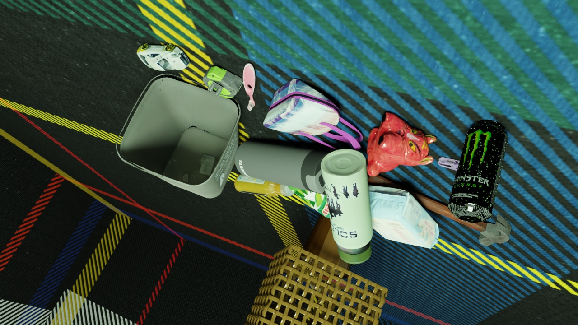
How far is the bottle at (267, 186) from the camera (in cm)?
110.4
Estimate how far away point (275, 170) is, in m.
0.801
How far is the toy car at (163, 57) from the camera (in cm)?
74.1
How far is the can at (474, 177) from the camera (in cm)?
55.0
